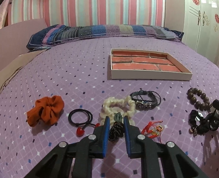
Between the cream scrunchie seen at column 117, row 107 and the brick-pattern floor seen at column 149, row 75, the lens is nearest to the cream scrunchie.
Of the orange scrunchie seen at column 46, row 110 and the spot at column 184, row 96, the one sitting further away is the spot at column 184, row 96.
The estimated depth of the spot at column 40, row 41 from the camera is 38.1 inches.
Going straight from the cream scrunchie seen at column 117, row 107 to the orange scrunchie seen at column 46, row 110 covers 6.0 inches.
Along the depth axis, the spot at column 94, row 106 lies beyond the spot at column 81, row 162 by 7.2 inches.
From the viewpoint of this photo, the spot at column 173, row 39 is 40.8 inches away.
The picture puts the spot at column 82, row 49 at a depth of 25.0 inches.
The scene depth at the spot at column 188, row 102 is 8.3 inches.
